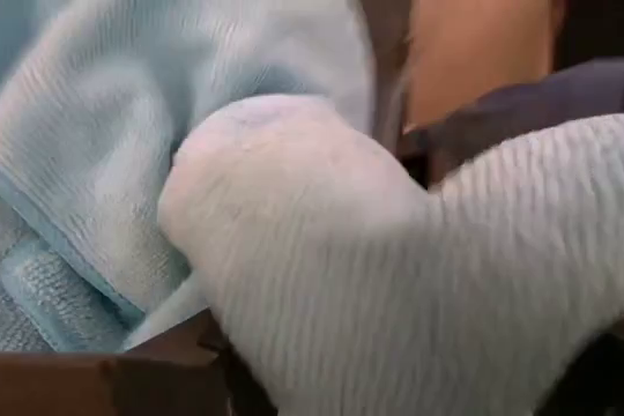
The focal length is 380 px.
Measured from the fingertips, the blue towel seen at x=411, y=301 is 46 millimetres away.
